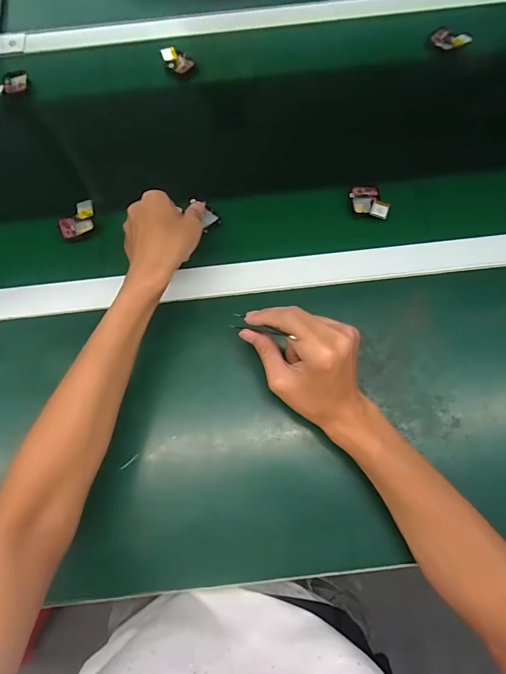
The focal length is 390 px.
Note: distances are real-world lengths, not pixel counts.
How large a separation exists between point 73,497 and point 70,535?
1.23 inches

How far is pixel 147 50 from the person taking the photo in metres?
0.555

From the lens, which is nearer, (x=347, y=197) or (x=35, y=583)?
(x=35, y=583)

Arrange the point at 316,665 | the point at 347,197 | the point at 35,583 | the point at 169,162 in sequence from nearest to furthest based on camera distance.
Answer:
the point at 35,583, the point at 316,665, the point at 347,197, the point at 169,162

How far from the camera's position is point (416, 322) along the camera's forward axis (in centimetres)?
43.6

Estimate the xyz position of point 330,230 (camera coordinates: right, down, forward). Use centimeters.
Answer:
(10.1, -13.9, 50.5)

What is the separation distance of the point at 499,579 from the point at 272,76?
26.89 inches

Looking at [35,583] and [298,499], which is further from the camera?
[298,499]

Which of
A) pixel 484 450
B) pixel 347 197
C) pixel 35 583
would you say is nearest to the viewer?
pixel 35 583

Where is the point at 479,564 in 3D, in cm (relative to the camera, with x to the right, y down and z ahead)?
(19.0, 19.1, 32.5)

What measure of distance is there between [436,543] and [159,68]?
27.07 inches

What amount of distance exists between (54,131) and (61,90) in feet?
0.201

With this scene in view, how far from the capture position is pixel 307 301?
1.508ft

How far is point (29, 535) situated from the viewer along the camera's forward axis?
0.930 feet

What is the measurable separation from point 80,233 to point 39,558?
0.362 metres

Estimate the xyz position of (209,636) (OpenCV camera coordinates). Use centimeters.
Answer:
(-3.8, 26.1, 33.8)

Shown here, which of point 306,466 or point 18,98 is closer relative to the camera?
point 306,466

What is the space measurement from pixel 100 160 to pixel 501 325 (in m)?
0.651

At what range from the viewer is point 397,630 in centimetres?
104.0

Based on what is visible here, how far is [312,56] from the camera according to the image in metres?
0.581

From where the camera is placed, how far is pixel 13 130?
584 millimetres

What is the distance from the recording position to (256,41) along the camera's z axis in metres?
0.575

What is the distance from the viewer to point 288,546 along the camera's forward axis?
0.386m
